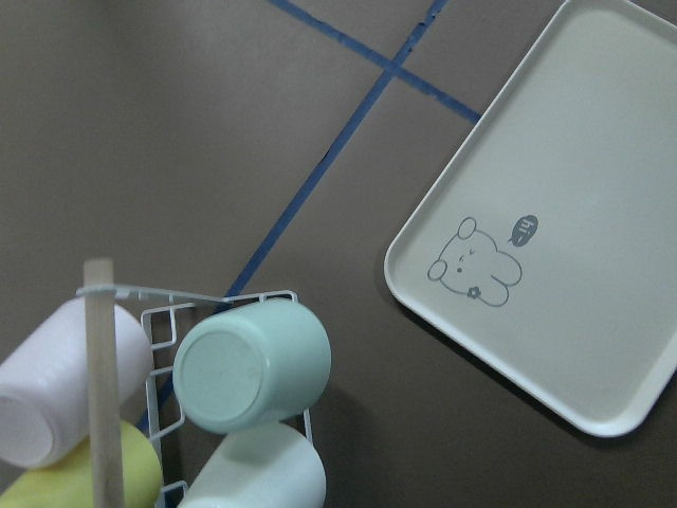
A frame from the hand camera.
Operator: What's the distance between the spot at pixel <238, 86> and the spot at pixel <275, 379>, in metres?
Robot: 0.294
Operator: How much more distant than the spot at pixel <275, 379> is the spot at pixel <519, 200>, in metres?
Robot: 0.116
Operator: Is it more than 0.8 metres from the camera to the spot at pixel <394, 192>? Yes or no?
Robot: No
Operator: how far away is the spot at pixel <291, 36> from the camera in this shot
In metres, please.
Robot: 0.439
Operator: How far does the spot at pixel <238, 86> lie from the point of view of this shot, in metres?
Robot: 0.444
